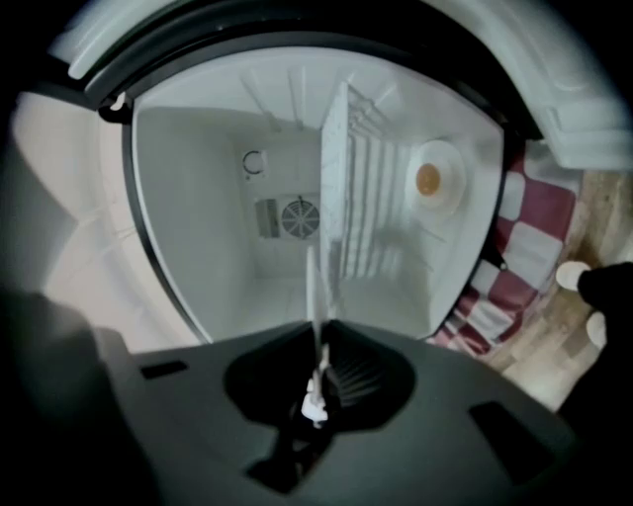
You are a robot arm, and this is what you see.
Which one's nearer, the spot at [282, 184] or the oval lamp at [434, 181]?
(a) the spot at [282, 184]
(b) the oval lamp at [434, 181]
(b)
Nearer to camera: the spot at [319, 169], or the spot at [399, 299]?
(a) the spot at [319, 169]
(b) the spot at [399, 299]
(a)
Depth to the round fan grille at [299, 218], please.
(a) 104 millimeters
(b) 309 millimeters
(c) 150 millimeters
(d) 215 millimeters
(b)
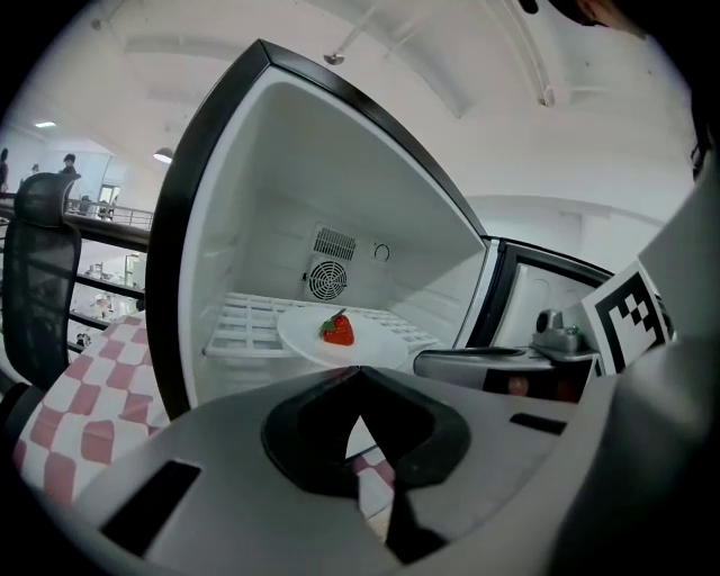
Which one's nearer, the spot at [505, 296] or the spot at [413, 199]?
(a) the spot at [505, 296]
(b) the spot at [413, 199]
(b)
Nearer to camera: the spot at [442, 389], or the spot at [426, 360]?
(a) the spot at [426, 360]
(b) the spot at [442, 389]
(b)
Depth to the spot at [405, 168], please.
(a) 130 millimeters
(b) 223 millimeters
(c) 76 millimeters
(d) 44 millimeters
(a)
